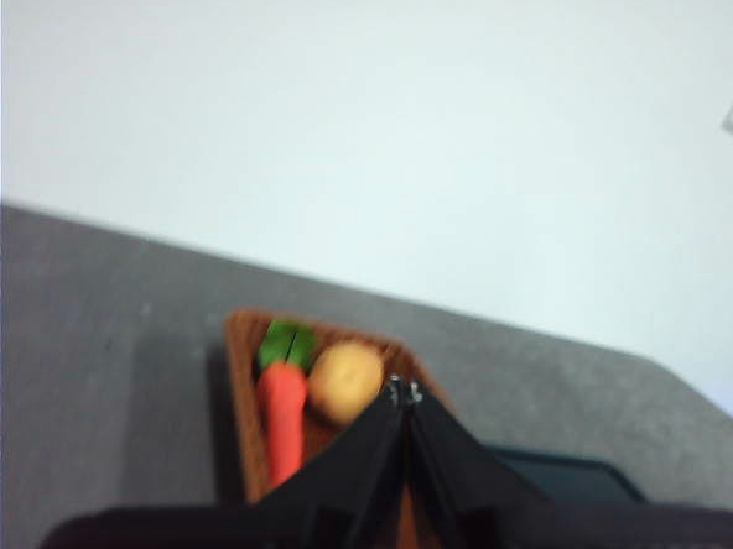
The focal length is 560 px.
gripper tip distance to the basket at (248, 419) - 10 in
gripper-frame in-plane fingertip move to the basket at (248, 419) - left 4 in, down 6 in
